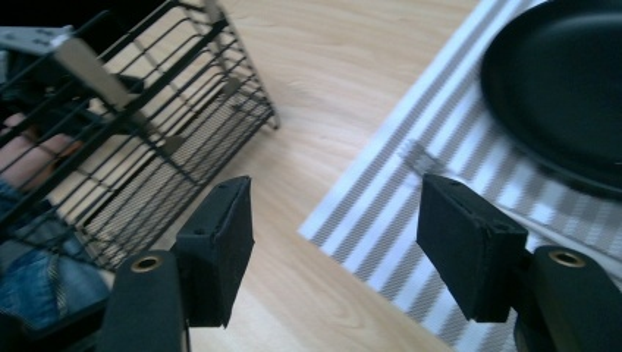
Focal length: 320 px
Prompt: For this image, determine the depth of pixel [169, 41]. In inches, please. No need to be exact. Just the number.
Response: 19

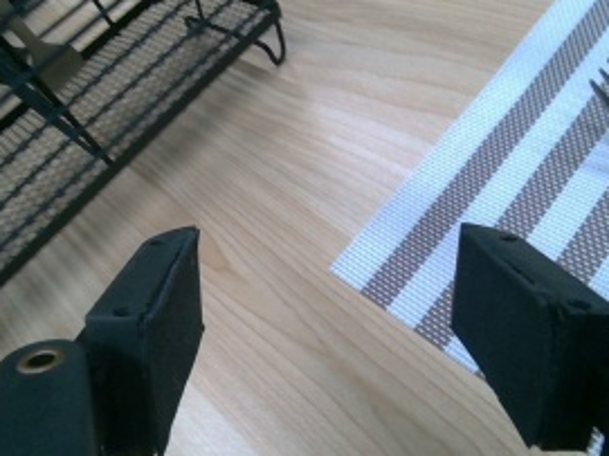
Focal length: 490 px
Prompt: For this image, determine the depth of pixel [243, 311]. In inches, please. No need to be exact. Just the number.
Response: 7

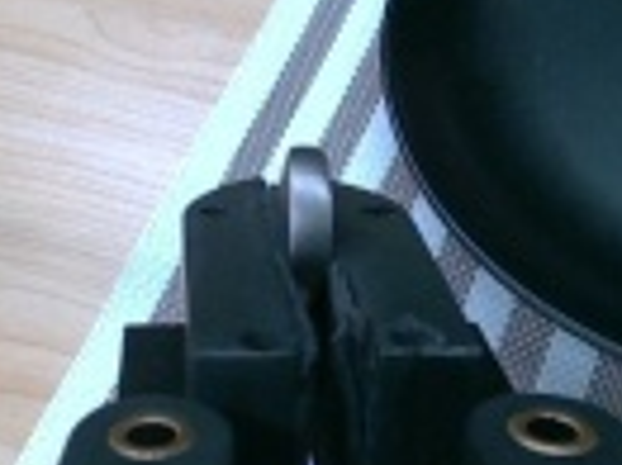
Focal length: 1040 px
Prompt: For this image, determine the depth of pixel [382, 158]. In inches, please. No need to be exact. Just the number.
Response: 12

